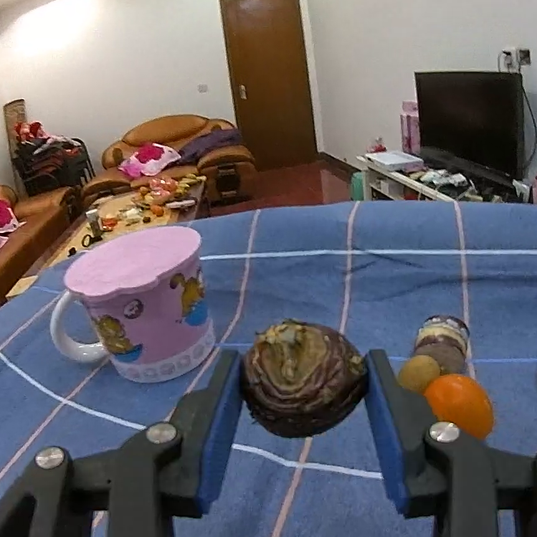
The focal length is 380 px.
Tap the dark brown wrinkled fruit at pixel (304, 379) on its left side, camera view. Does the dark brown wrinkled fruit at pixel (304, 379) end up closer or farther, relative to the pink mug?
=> farther
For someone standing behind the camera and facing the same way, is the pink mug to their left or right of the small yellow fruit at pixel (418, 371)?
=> left
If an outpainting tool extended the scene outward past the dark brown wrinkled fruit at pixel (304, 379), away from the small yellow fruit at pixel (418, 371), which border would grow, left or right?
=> left
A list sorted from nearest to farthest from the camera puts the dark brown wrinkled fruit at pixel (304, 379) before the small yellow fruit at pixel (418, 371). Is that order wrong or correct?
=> correct
